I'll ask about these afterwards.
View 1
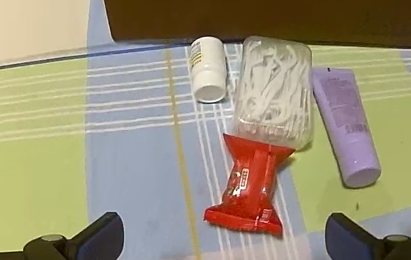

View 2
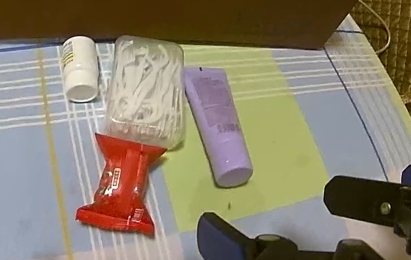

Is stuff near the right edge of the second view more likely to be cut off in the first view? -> yes
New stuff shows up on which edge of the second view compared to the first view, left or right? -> right
